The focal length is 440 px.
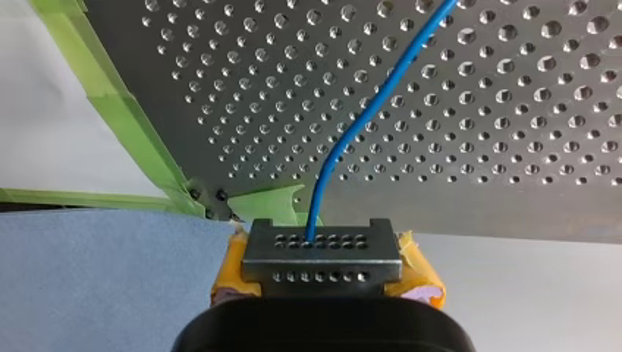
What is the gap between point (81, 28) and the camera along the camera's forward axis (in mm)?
298

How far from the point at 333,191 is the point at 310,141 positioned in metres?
0.056

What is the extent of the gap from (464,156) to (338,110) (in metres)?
0.091

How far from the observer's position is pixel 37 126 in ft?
1.324

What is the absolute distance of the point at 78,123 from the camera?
0.383m

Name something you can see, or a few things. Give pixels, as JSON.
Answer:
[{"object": "blue cable", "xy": [366, 119]}]

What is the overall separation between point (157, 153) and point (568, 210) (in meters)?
0.326

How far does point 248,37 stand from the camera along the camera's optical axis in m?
0.270

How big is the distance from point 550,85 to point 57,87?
0.351 m

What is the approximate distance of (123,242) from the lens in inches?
20.90

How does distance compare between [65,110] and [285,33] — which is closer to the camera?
[285,33]

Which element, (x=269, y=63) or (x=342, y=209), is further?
(x=342, y=209)

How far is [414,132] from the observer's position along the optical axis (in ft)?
0.963

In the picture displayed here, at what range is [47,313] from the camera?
0.619 metres

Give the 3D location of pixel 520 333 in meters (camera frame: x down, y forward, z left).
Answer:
(0.178, 0.545, -0.254)

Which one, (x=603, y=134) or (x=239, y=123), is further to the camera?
(x=239, y=123)

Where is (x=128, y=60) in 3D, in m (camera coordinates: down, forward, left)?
(-0.089, 0.311, 0.129)

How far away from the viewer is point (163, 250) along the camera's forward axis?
0.527 m
